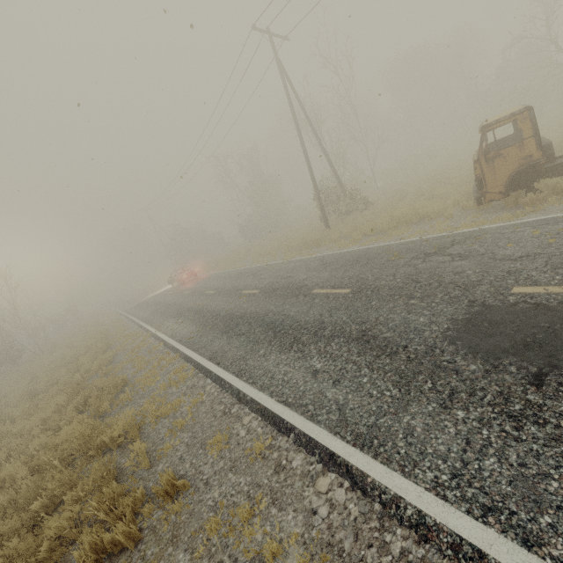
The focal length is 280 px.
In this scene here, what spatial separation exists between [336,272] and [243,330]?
142 inches

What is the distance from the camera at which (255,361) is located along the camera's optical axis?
6.44 meters

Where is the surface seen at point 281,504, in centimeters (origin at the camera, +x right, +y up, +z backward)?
(1, -264, -334)

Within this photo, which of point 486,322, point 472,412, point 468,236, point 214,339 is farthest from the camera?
point 214,339

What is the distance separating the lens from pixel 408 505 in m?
2.65

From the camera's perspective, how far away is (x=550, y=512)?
2.15m

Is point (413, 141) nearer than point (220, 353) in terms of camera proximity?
No

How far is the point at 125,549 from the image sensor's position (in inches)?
147

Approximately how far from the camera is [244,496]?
3650 millimetres

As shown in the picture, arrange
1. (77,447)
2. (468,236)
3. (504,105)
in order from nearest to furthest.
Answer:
(77,447) → (468,236) → (504,105)

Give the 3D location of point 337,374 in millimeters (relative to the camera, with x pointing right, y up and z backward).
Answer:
(933, -1549, -4699)

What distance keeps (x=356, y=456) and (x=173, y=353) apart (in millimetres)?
8237

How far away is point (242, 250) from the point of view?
30656 mm

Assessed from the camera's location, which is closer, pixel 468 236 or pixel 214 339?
pixel 468 236

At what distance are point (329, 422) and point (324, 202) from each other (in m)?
17.9

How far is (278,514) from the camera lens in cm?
325

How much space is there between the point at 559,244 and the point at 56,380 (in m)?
18.2

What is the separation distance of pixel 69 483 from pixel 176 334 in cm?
650

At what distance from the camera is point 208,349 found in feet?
27.7

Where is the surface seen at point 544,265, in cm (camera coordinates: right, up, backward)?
(448, 28, -479)

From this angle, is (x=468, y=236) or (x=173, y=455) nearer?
(x=173, y=455)

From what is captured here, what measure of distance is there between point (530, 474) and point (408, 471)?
1002 millimetres

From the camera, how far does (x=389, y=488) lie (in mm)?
2844
